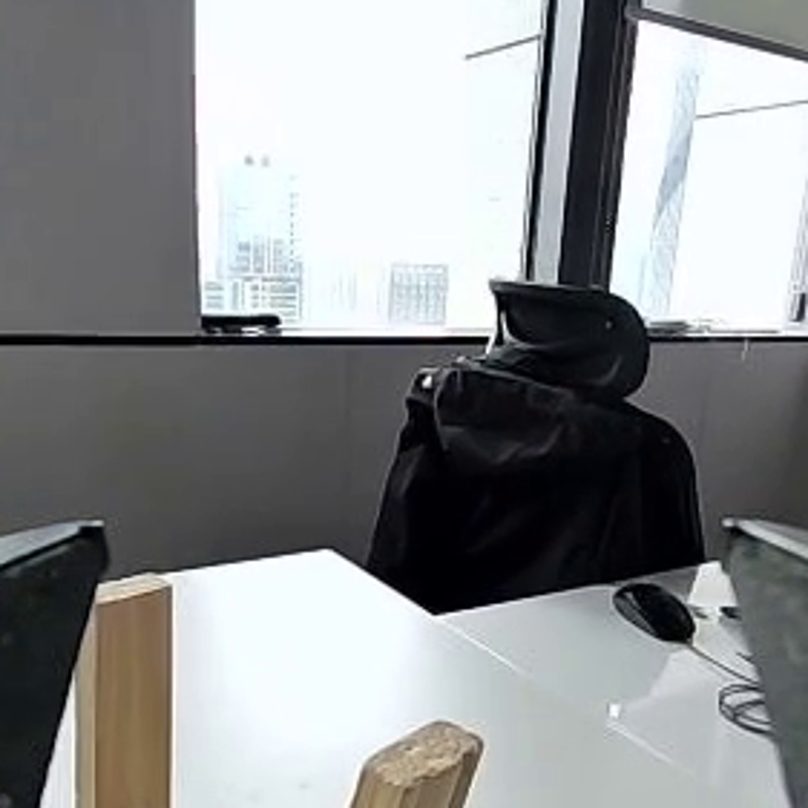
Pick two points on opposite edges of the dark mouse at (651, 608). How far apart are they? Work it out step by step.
Physical size ≈ 9.0 cm
Endpoints: (620, 589), (691, 632)
Size in pixels = sqrt((691 - 620)^2 + (632 - 589)^2) = 83 px
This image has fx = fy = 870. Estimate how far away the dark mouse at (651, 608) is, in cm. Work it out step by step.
Distance from the camera = focal length * physical size / size in pixels = 870 * 9.0 / 83 = 94.3 cm
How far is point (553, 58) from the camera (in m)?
2.110
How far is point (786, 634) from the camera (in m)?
0.087
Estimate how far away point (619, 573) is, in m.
1.090
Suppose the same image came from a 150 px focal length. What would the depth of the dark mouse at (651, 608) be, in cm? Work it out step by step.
Distance from the camera = focal length * physical size / size in pixels = 150 * 9.0 / 83 = 16.3 cm
